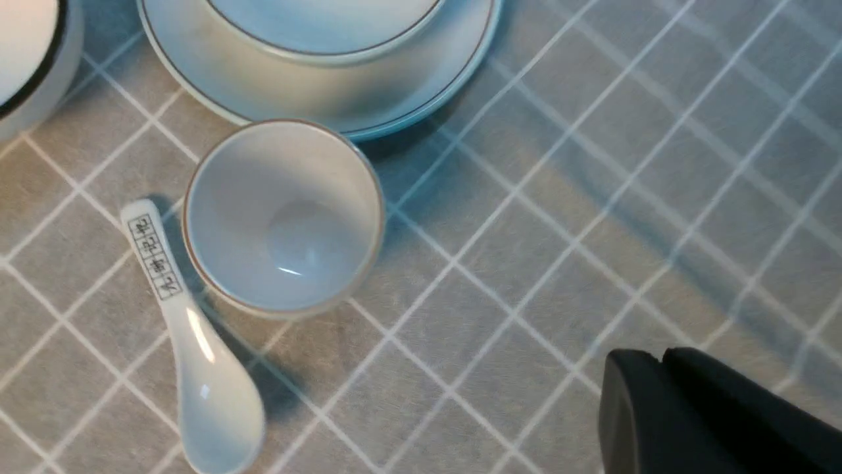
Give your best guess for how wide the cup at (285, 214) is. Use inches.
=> 2.8 in
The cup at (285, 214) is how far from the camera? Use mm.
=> 280 mm
